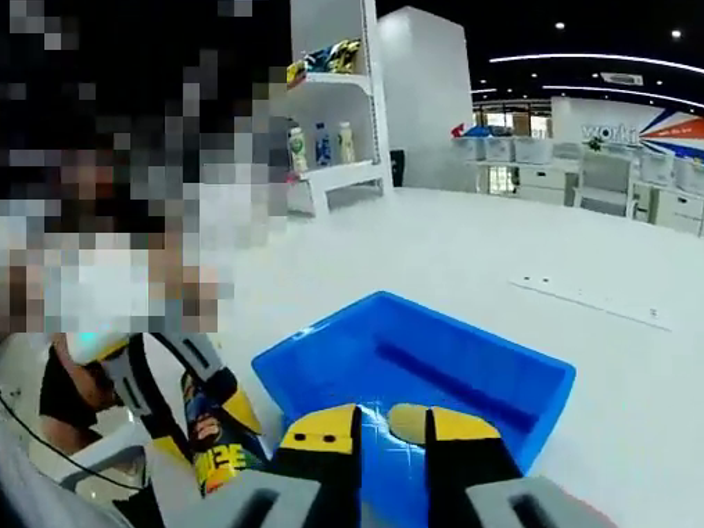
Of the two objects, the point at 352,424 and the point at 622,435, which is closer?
the point at 352,424

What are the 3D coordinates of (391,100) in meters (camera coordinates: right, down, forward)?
(0.340, -1.647, 2.602)

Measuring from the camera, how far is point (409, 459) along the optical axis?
0.652ft

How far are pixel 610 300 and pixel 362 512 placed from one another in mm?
440

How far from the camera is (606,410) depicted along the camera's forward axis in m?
0.174

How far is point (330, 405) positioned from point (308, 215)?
91.8cm

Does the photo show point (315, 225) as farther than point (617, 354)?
Yes

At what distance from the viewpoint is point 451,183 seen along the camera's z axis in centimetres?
268.7

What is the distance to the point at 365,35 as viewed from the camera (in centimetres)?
95.8

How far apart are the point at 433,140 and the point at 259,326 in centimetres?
271.4

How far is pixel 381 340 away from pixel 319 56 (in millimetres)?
1120

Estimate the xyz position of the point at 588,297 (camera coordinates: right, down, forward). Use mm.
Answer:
(357, 52, 339)

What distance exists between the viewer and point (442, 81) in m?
2.580

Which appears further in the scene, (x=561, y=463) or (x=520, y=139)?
(x=520, y=139)

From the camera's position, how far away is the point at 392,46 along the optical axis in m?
2.353

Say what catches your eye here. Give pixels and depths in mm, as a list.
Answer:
- can (222, 458): 162 mm
- white table (606, 391): 193 mm
- box (481, 356): 232 mm

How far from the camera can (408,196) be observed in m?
1.180

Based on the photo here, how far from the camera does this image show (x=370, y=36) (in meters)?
0.959
